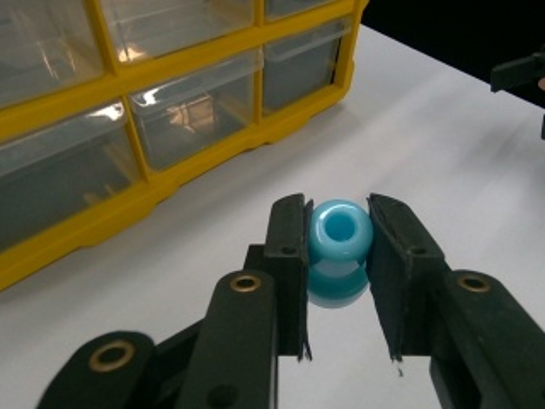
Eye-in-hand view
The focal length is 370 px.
I'd like the distance from the camera to pixel 220,256. Answer in inches. Return JSON.

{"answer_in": 11.6}

Is the camera more than 8.2 inches away from the glossy blue spool at 339,247? Return JSON.

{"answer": false}

Pixel 172,200 or pixel 365,348: which one is nearer the camera? Return JSON.

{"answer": "pixel 365,348"}

Which of the two, pixel 140,125 or pixel 189,176, is further from the camera? Return JSON.

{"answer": "pixel 189,176"}

I'd like the distance from the camera to pixel 278,99. Answer in inches. Return JSON.

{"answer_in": 14.7}

